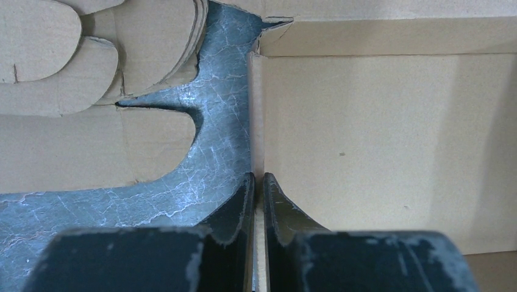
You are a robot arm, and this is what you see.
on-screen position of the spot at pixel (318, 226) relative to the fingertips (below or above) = below
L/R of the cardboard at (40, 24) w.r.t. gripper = left
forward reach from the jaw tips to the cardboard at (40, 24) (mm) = 57
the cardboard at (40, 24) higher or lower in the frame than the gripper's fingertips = higher
